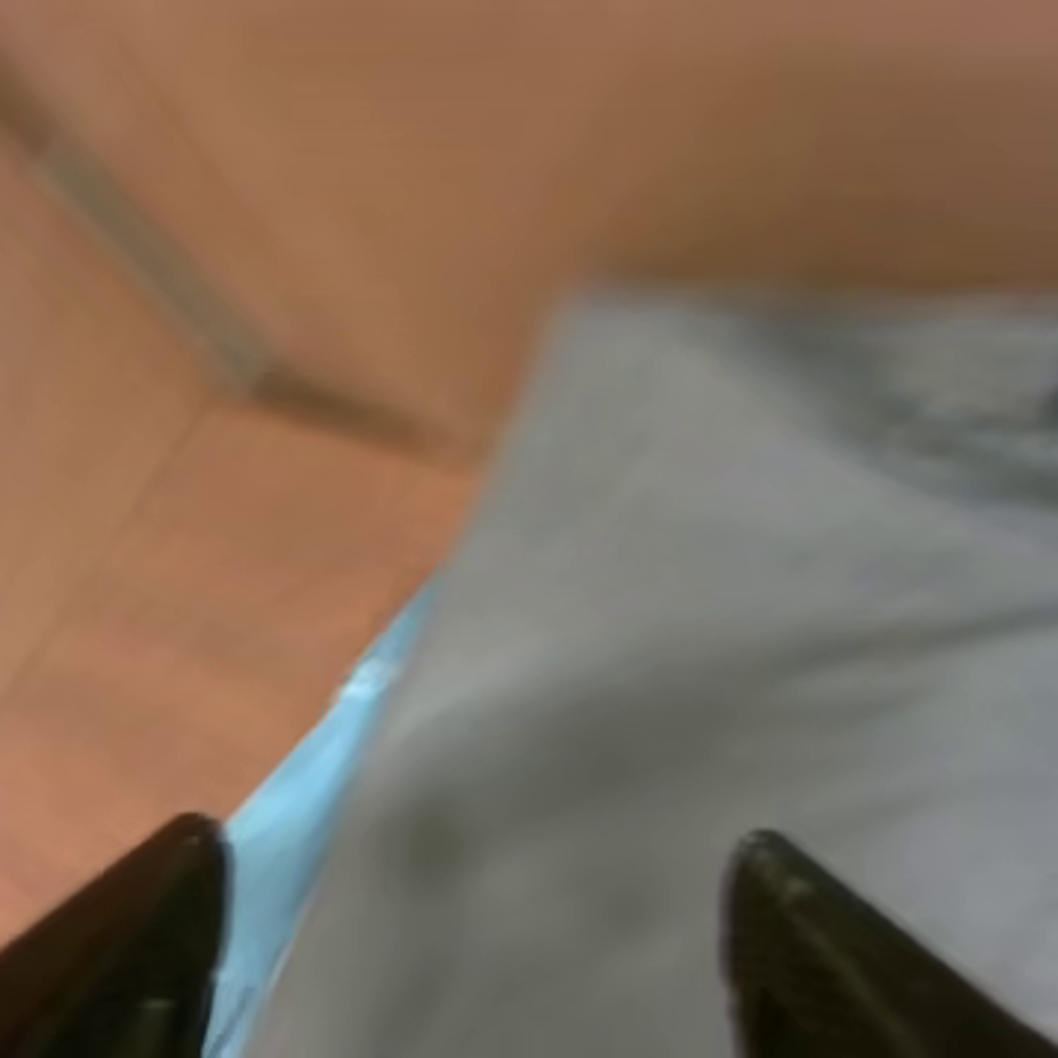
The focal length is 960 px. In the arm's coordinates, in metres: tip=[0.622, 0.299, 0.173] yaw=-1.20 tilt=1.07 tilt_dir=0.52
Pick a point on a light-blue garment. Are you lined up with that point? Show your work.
Light-blue garment: pixel (282, 826)
Spot straight below the gripper: (638, 1026)
Gap right in the picture ≈ -0.084 m
Gap up in the picture ≈ 0.047 m
Picture right, in the arm's axes = (cos(yaw), sin(yaw)) = (cos(-1.20), sin(-1.20)) = (0.362, -0.932)
Picture up, in the arm's axes = (-sin(yaw), cos(yaw)) = (0.932, 0.362)
Move = gap right × picture right + gap up × picture up = -0.084 × (0.362, -0.932) + 0.047 × (0.932, 0.362) = (0.013, 0.095) m
New position = tip + move = (0.622, 0.299) + (0.013, 0.095) = (0.635, 0.394) m
Length of the move = √(0.013² + 0.095²) = 0.096 m
Lined up (within 0.02 m)? 0.096 ≥ 0.02, so no
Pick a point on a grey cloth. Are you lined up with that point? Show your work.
Grey cloth: pixel (926, 619)
Spot straight below the gripper: (638, 1026)
Gap right in the picture ≈ 0.065 m
Gap up in the picture ≈ 0.063 m
Picture right, in the arm's axes = (cos(yaw), sin(yaw)) = (cos(-1.20), sin(-1.20)) = (0.362, -0.932)
Picture up, in the arm's axes = (-sin(yaw), cos(yaw)) = (0.932, 0.362)
Move = gap right × picture right + gap up × picture up = 0.065 × (0.362, -0.932) + 0.063 × (0.932, 0.362) = (0.082, -0.038) m
New position = tip + move = (0.622, 0.299) + (0.082, -0.038) = (0.704, 0.261) m
Length of the move = √(0.082² + (-0.038)²) = 0.090 m
Lined up (within 0.02 m)? 0.090 ≥ 0.02, so no
